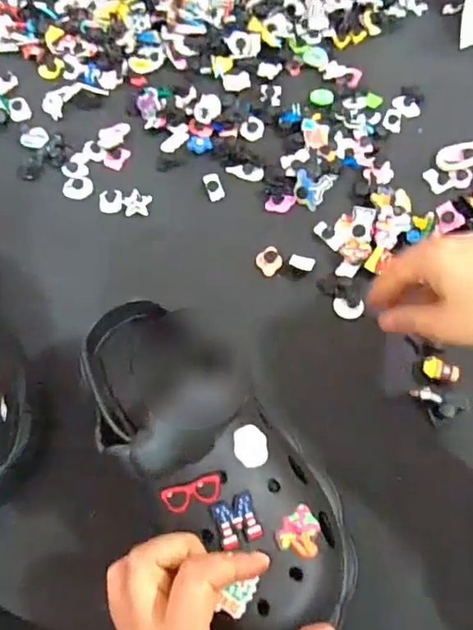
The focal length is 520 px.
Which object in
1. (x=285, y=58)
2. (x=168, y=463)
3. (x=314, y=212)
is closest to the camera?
(x=168, y=463)

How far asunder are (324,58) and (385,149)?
0.140 metres

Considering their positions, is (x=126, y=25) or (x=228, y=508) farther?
(x=126, y=25)

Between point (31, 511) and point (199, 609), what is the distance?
180 millimetres

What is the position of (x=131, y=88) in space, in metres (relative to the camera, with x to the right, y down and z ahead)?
(-0.113, -0.245, 0.570)

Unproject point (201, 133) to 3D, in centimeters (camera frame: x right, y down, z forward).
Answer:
(-3.5, -18.5, 53.5)

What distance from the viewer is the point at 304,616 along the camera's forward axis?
277 mm

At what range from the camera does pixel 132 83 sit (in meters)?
0.578

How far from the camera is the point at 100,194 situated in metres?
0.502

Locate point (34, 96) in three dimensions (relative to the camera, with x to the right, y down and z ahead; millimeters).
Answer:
(-217, -236, 569)

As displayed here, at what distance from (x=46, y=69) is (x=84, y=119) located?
98 mm

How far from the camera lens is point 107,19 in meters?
0.612

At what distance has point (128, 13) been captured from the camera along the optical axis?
0.604 meters

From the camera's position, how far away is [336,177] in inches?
19.71

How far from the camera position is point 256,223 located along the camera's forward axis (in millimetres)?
485

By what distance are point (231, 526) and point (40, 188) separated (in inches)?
14.69

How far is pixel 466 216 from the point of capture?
17.78 inches

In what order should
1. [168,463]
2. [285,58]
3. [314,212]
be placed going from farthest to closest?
[285,58] → [314,212] → [168,463]

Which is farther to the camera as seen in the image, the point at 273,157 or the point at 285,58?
the point at 285,58

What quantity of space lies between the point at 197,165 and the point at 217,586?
385 mm

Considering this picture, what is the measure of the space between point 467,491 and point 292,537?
0.522 feet

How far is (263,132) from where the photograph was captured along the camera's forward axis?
0.533 meters

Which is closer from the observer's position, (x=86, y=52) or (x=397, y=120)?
(x=397, y=120)
